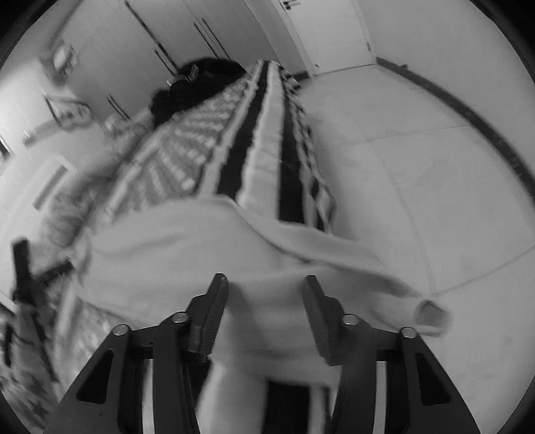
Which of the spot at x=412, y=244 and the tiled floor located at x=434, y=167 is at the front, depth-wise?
the spot at x=412, y=244
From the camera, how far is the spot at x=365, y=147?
around 896 millimeters
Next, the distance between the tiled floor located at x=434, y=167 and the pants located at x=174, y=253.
around 1008 millimeters
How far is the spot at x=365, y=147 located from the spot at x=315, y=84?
around 1322 millimeters
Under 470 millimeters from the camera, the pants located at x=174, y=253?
yes
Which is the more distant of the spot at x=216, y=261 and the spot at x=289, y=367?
the spot at x=216, y=261
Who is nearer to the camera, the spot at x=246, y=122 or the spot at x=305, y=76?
the spot at x=246, y=122
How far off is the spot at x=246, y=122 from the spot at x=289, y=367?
around 370 millimeters
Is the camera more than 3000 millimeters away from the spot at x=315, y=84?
no
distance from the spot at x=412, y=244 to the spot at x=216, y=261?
around 657 millimeters
